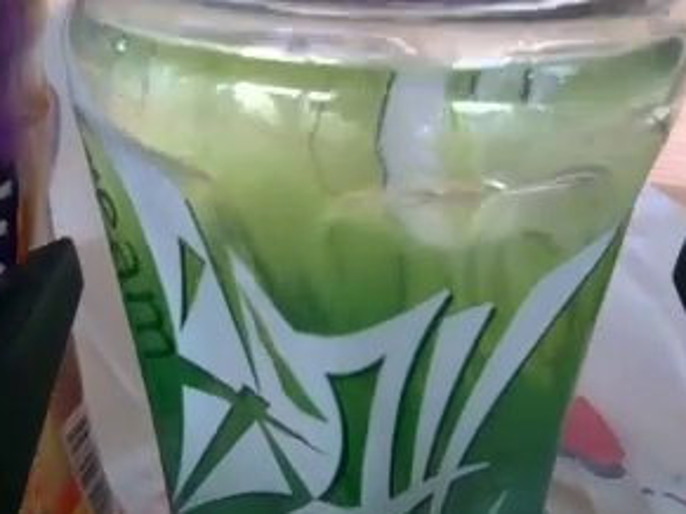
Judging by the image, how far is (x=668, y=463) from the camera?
21.5cm

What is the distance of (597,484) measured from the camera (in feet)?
0.774

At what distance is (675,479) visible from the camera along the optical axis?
0.210 meters

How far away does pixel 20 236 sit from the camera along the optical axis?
0.404ft

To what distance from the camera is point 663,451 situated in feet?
0.718

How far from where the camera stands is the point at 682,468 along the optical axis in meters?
0.212

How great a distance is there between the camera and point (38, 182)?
0.412ft

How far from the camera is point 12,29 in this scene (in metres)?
0.110

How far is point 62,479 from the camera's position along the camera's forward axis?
0.525 feet
